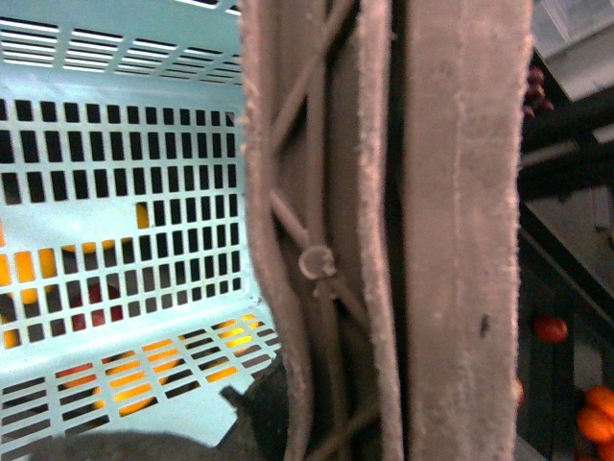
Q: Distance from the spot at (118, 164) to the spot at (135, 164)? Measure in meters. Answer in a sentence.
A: A straight line from the spot at (135, 164) to the spot at (118, 164) would be 0.012 m long.
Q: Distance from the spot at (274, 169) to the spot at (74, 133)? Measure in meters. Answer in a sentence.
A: A straight line from the spot at (74, 133) to the spot at (274, 169) would be 0.249 m long.
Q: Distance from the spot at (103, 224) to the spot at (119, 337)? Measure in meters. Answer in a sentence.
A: A straight line from the spot at (119, 337) to the spot at (103, 224) would be 0.094 m long.
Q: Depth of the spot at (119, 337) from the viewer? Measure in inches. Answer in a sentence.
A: The distance from the camera to the spot at (119, 337) is 12.2 in.
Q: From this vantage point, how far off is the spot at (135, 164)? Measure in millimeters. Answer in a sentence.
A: The estimated depth of the spot at (135, 164) from the camera is 293 mm.
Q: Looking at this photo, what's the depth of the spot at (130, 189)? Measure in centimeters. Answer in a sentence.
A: The spot at (130, 189) appears at a camera distance of 27.2 cm.
